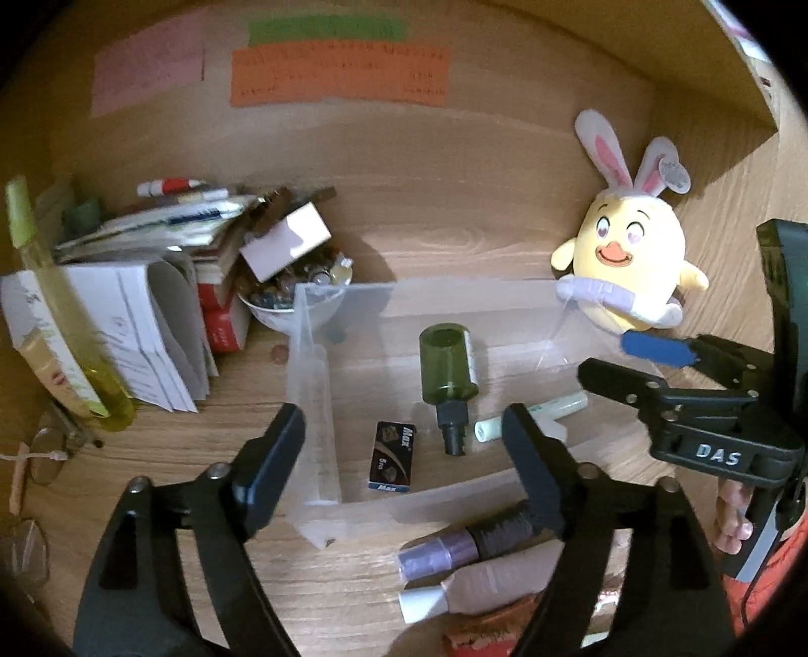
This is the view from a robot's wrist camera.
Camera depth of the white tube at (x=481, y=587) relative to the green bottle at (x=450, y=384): closer.
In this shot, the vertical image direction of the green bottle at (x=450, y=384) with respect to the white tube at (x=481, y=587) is up.
